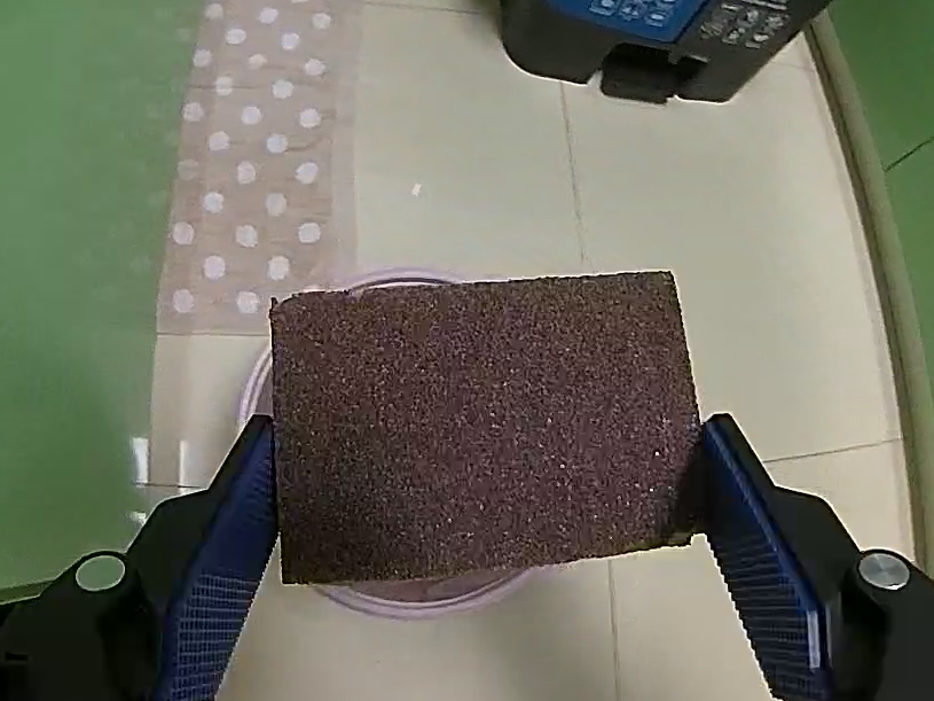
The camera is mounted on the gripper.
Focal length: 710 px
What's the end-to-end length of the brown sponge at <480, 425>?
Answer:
~6.8 cm
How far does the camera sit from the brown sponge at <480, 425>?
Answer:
~10.9 cm
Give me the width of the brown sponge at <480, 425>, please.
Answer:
~4.7 cm
